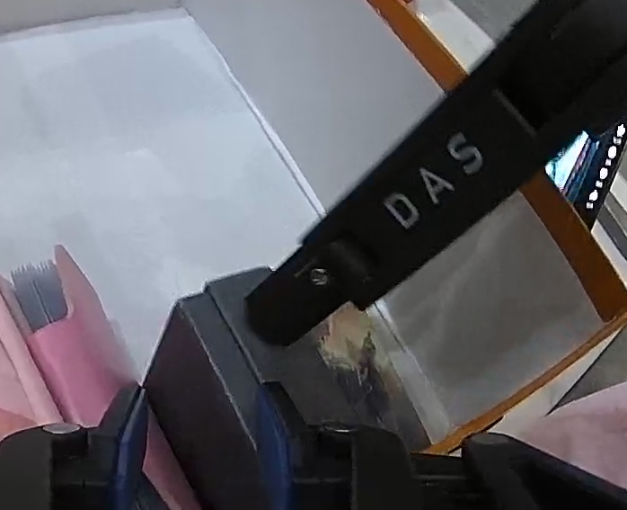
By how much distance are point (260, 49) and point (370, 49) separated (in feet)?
0.256

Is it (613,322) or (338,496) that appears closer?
(338,496)

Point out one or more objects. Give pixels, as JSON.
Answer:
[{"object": "dark grey box", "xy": [211, 404]}, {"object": "pink case", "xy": [76, 359]}, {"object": "picture-covered box", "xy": [359, 368]}]

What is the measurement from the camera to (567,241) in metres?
0.225

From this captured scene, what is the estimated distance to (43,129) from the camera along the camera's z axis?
0.948ft

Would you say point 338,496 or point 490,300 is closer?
point 338,496

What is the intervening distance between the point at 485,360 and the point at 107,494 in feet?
0.648

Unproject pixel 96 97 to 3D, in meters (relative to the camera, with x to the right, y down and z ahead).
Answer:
(-0.105, -0.077, 0.311)

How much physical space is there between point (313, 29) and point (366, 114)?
0.048 m

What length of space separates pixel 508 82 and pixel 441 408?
0.204 metres

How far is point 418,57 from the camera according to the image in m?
0.249

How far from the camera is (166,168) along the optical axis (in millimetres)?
302

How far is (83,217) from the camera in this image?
0.272m

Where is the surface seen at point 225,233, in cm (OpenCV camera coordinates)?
(-3.9, -0.9, 29.4)

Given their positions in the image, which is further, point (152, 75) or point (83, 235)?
point (152, 75)

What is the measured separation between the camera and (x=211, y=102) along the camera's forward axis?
33.6 cm

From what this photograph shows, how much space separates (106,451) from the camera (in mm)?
101

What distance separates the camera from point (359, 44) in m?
0.271
